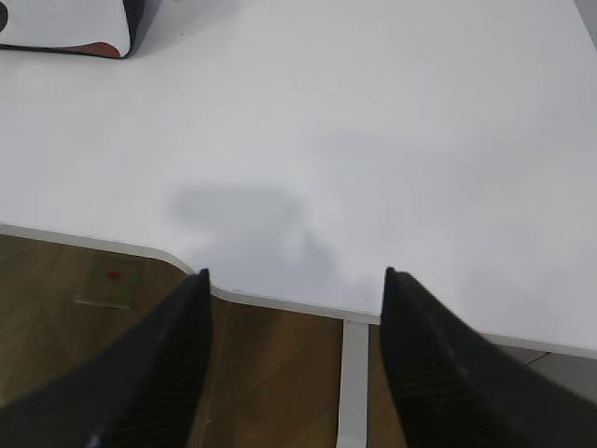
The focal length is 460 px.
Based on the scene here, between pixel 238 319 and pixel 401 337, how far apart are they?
3.719 ft

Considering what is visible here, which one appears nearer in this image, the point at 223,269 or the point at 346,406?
the point at 223,269

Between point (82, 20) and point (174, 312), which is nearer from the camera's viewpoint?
point (174, 312)

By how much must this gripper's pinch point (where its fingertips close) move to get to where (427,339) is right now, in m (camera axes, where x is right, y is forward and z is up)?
(0.025, -0.034, 0.000)

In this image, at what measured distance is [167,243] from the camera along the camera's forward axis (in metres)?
0.35

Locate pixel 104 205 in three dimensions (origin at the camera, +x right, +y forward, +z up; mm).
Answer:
(-154, 361, 1)

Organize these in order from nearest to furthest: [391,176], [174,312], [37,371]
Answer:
[174,312] < [391,176] < [37,371]

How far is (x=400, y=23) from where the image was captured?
0.56 meters

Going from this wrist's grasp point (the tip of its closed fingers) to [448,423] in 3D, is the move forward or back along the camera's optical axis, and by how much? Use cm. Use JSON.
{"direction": "back", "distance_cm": 4.5}

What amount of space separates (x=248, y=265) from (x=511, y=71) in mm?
407

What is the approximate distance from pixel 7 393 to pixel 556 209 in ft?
3.69

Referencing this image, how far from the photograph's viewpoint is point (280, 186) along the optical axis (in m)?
0.40

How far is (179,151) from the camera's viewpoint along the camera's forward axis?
0.40 metres

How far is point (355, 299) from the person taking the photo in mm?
356

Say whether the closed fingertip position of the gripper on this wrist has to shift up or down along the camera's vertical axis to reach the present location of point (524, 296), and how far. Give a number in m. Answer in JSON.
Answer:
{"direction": "down", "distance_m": 0.049}

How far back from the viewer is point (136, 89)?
1.411 feet

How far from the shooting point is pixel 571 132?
509mm

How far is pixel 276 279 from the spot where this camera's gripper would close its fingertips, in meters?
0.23

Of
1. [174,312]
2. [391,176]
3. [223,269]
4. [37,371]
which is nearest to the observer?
[174,312]

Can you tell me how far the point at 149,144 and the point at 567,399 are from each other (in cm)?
38.3

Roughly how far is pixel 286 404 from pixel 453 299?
33.58 inches

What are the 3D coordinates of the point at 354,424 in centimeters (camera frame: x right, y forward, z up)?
(12.7, 109.4, -51.5)

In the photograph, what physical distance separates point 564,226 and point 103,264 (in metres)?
1.08

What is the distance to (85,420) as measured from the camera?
0.06 m

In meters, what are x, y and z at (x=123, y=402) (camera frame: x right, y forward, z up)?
(-0.025, 0.065, -0.028)

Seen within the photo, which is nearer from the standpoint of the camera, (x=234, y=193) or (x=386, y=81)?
(x=234, y=193)

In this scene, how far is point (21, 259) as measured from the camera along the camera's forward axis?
116.9cm
